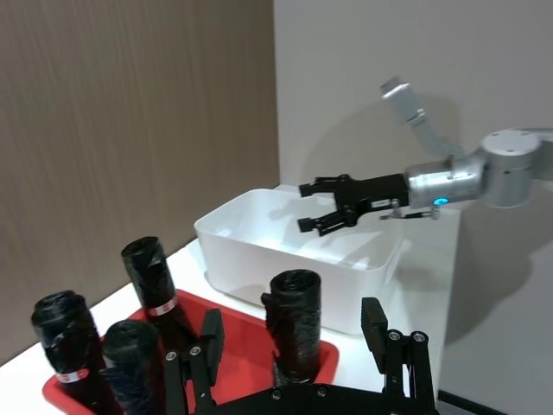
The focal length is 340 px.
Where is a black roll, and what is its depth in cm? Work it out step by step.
Pixel: (292, 303)
Opposite edges: (266, 327), (320, 327)
Apparent size = 320 - 266 = 54 px
Physical size ≈ 5.0 cm
Depth = focal length · physical size / apparent size = 340 · 5.0 / 54 = 31.5 cm
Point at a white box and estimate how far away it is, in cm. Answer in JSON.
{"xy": [359, 271], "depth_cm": 40.9}
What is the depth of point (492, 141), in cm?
41.0
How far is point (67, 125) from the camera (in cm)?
46.1
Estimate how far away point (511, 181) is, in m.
0.397
